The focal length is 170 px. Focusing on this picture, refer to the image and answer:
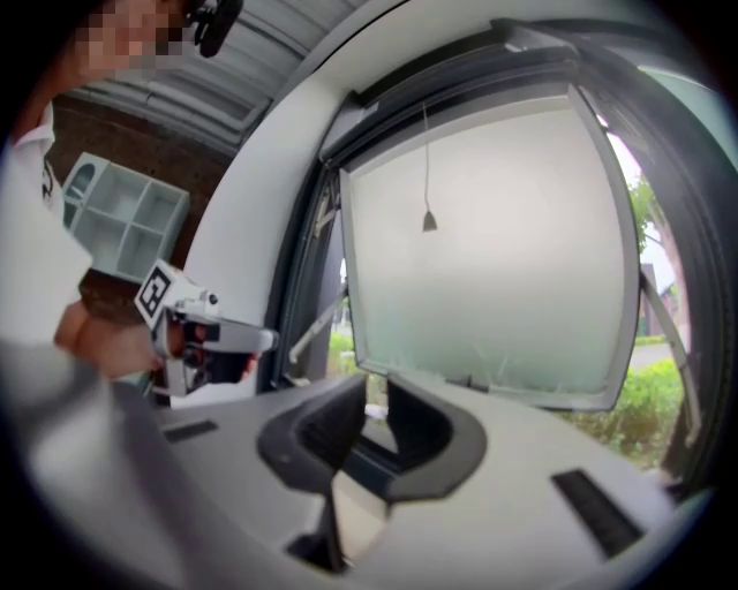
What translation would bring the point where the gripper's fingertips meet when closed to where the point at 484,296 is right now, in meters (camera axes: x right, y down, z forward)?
(0.277, -0.039, 0.272)

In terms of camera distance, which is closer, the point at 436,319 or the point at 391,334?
the point at 436,319

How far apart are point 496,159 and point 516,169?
5.5 centimetres

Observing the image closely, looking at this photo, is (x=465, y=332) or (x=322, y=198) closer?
(x=465, y=332)

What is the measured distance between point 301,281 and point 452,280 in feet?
1.374

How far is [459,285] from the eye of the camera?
418 millimetres

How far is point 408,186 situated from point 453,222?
18.5 cm

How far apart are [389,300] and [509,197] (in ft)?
1.446

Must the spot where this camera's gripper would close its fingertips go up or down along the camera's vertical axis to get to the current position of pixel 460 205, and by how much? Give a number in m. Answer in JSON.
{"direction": "up", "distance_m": 0.272}

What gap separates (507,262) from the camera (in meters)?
0.338

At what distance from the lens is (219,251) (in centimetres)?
36.6

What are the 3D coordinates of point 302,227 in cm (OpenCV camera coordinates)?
(-22.3, -19.9, 50.4)

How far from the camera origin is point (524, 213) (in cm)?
30.0

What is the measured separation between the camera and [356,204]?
613mm

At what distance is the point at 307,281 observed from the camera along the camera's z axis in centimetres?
51.3

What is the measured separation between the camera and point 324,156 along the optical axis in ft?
1.747

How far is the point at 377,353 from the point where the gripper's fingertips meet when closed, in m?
0.544

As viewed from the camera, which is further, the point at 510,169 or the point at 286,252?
the point at 286,252

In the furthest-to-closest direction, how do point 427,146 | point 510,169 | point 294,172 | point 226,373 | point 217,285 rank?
point 294,172
point 427,146
point 217,285
point 510,169
point 226,373

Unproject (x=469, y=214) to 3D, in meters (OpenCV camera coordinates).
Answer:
(0.239, -0.190, 0.379)

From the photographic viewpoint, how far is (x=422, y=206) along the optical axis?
0.456 meters

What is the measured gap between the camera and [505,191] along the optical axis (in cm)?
31.6

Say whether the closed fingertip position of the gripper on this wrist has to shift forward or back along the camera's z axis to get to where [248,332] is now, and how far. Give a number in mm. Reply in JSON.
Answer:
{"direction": "forward", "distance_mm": 45}

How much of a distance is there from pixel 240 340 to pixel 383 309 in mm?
469

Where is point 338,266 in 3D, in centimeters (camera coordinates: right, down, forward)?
(-13.3, -9.2, 64.0)

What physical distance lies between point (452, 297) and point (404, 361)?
26.6 centimetres

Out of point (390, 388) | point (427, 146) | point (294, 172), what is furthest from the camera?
point (294, 172)
